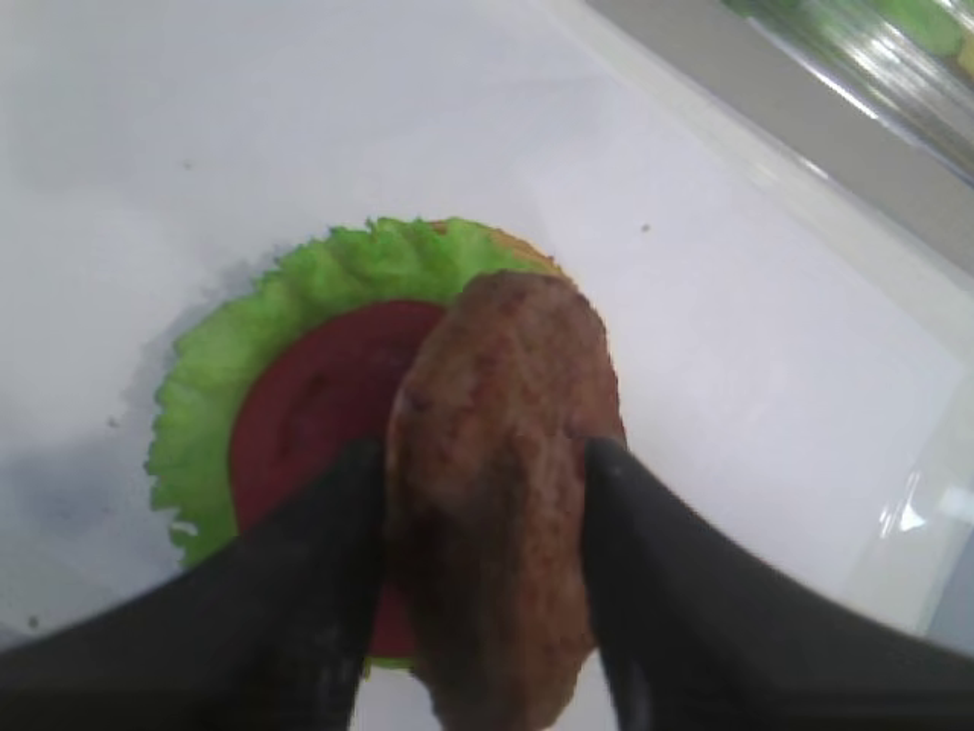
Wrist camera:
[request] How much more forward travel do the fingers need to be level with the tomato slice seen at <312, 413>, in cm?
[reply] 5cm or so.
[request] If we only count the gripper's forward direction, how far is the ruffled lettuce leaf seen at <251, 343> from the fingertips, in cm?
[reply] Approx. 6cm.
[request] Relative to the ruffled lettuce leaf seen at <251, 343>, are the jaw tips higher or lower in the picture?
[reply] The jaw tips are lower in the picture.
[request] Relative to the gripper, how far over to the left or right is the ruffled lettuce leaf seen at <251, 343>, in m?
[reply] Probably 0.06m to the left.
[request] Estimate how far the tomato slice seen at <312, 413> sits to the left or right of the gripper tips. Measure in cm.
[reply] Around 4cm to the left.
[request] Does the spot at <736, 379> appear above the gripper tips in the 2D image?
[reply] Yes.
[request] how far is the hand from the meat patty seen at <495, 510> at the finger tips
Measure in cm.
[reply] The gap is 1cm.
